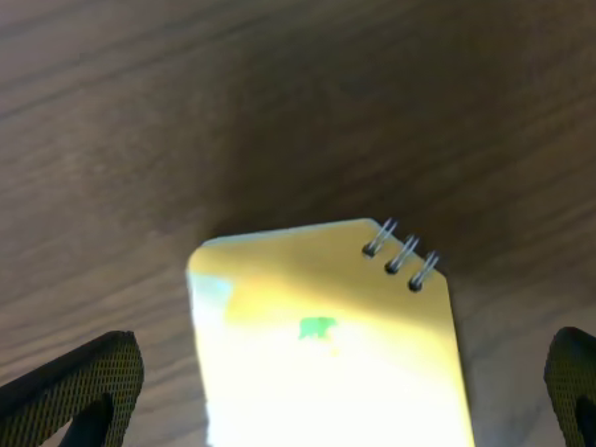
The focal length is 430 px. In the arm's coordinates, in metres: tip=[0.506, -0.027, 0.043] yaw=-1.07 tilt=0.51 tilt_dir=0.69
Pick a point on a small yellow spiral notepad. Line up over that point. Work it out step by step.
Small yellow spiral notepad: pixel (327, 353)
Spot straight below the gripper: (353, 329)
Gap right in the picture ~ -0.008 m
Gap up in the picture ~ -0.007 m
Picture right, in the arm's axes = (cos(yaw), sin(yaw)) = (cos(-1.07), sin(-1.07)) = (0.480, -0.877)
Picture up, in the arm's axes = (-sin(yaw), cos(yaw)) = (0.877, 0.480)
Move = gap right * picture right + gap up * picture up = -0.008 * (0.480, -0.877) + (-0.007) * (0.877, 0.480) = (-0.010, 0.004) m
Target = tip + move = (0.506, -0.027) + (-0.010, 0.004) = (0.496, -0.023) m
Distance to move = sqrt((-0.010)**2 + 0.004**2) = 0.011 m
Lined up already (within 0.02 m)? 0.011 < 0.02, so yes
